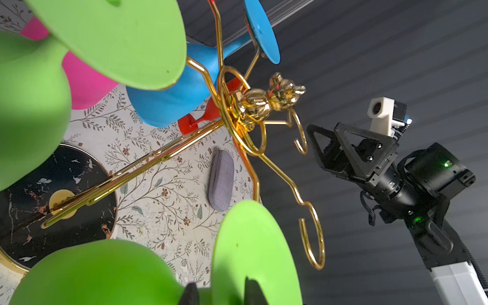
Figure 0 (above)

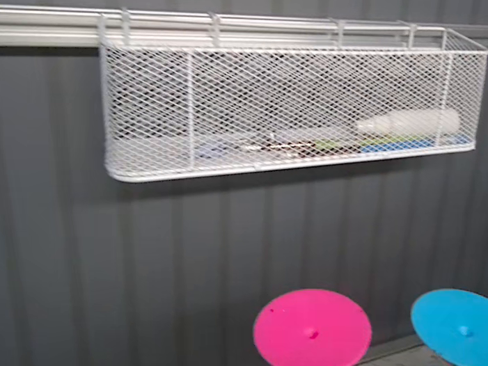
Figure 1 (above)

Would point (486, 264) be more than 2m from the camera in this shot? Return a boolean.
False
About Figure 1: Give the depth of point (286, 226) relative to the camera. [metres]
Roughly 0.629m
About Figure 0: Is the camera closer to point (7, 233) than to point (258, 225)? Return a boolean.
False
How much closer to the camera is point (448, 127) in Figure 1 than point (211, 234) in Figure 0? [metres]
0.095m
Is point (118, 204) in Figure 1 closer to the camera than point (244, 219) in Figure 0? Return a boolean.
False
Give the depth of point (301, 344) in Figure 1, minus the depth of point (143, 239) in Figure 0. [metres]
-0.115m
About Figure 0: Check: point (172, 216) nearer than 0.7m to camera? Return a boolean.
True
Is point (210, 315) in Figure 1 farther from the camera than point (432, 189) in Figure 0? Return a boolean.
True
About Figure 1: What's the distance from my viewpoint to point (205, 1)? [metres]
Roughly 0.491m
